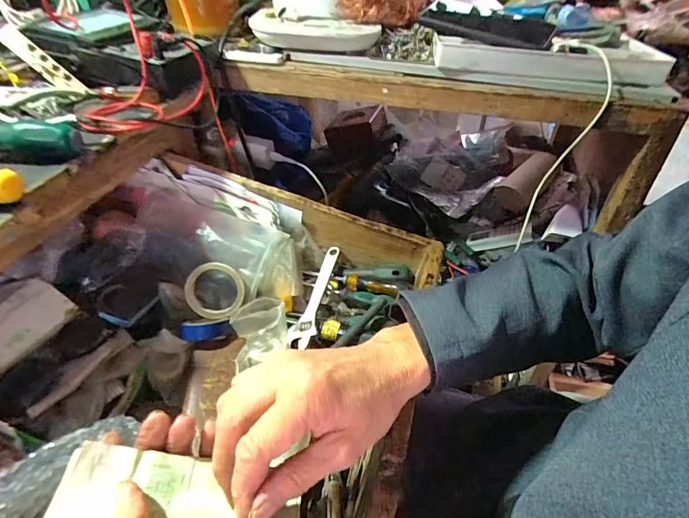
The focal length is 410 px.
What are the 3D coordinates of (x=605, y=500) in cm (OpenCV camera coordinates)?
(12.2, 11.2, 18.5)

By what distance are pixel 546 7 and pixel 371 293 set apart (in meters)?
0.470

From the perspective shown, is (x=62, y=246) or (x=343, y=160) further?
(x=343, y=160)

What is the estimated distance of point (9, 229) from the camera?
0.312 m

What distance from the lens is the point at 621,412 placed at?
0.203 m

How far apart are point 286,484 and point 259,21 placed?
0.516m

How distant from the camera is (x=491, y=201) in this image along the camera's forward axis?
787 mm

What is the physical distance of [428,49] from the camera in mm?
522

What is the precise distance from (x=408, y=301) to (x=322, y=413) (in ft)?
0.408

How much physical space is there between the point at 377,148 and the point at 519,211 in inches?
13.81

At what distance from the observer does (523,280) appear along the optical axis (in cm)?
34.2

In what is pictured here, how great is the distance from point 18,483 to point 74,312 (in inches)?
6.69

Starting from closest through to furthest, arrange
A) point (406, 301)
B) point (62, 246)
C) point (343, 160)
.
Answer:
1. point (406, 301)
2. point (62, 246)
3. point (343, 160)

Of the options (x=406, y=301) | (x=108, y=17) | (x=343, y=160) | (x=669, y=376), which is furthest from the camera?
(x=343, y=160)

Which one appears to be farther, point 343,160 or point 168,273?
point 343,160

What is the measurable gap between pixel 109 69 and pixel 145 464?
1.328 feet

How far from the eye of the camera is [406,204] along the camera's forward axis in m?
0.832

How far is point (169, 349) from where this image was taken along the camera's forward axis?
1.353ft

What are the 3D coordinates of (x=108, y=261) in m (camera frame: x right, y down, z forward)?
(-0.257, 0.003, 0.468)

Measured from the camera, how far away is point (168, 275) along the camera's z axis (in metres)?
0.474

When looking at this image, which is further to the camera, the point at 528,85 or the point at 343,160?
the point at 343,160

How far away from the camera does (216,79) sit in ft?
1.764

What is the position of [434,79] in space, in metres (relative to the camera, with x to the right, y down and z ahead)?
(0.109, -0.216, 0.484)
